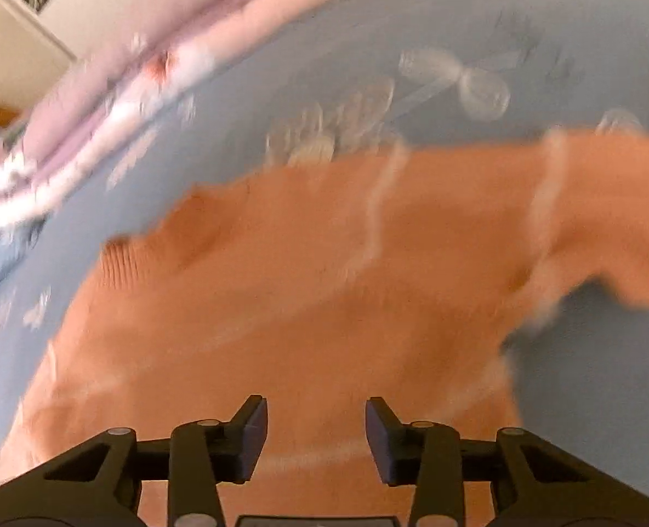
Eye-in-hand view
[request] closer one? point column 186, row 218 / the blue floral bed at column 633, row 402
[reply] blue floral bed at column 633, row 402
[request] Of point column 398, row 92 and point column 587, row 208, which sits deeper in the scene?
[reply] point column 398, row 92
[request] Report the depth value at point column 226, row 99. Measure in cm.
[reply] 51.8
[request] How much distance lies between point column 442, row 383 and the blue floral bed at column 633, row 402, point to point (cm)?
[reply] 8.1
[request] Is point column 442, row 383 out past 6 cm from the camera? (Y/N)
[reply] Y.
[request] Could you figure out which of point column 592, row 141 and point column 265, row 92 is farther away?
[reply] point column 265, row 92
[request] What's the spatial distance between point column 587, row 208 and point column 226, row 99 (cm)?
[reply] 48.0
